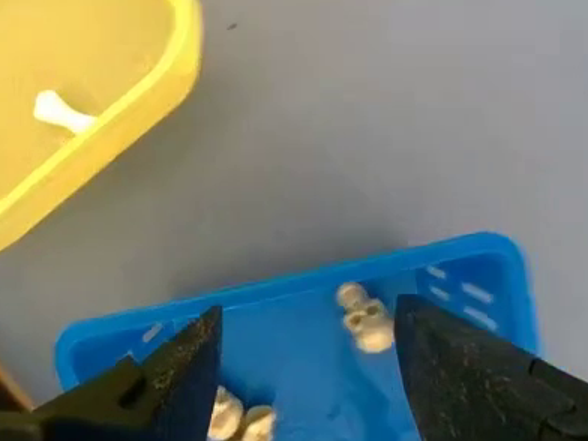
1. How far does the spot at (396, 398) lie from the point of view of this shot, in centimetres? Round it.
~17 centimetres
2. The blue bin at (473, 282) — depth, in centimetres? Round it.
~13 centimetres
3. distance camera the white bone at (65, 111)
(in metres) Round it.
~0.16 metres
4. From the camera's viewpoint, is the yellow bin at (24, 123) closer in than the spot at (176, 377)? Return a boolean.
False
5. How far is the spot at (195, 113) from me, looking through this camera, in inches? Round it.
~6 inches
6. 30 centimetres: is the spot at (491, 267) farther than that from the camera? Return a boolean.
False
